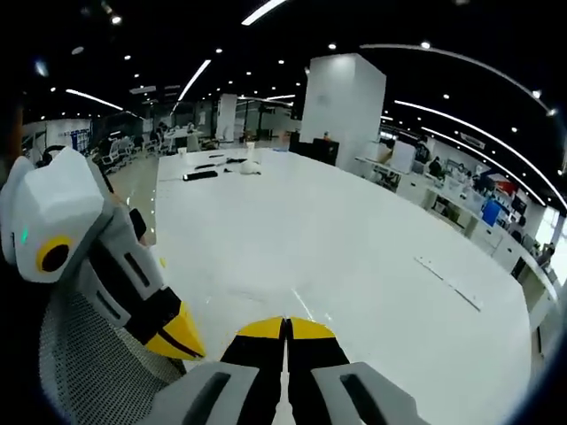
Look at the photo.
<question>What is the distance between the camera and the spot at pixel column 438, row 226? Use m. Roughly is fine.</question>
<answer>0.70 metres</answer>
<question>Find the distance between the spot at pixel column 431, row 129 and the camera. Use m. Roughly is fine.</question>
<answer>4.05 metres</answer>
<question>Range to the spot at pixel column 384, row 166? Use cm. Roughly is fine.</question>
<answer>215 centimetres</answer>
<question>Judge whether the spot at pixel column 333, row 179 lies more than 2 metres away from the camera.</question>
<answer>No</answer>
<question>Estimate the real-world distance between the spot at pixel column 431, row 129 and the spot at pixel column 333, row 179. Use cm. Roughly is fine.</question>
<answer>615 centimetres</answer>
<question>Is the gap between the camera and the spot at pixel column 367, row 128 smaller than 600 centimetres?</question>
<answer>Yes</answer>
